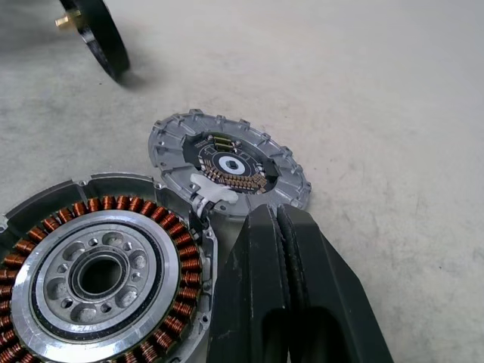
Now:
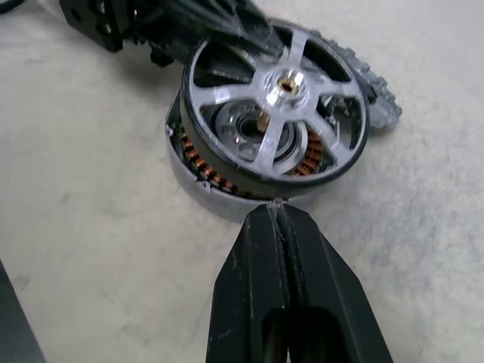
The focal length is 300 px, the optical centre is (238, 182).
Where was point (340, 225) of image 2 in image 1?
out of view
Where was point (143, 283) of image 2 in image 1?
out of view
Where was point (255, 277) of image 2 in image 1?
on the gripper
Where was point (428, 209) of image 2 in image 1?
hidden
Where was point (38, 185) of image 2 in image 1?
out of view
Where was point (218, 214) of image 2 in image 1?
out of view
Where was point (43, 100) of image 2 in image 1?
out of view
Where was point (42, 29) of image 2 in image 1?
out of view
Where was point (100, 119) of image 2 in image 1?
out of view
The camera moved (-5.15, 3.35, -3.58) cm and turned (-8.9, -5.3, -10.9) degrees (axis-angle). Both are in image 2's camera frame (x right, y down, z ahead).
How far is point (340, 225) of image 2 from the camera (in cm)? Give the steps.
Match in image 1: out of view, so can't triangulate
Estimated depth ≈ 15.8 cm
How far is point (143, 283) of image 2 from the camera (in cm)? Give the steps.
Match in image 1: out of view, so can't triangulate
Estimated depth ≈ 12.9 cm
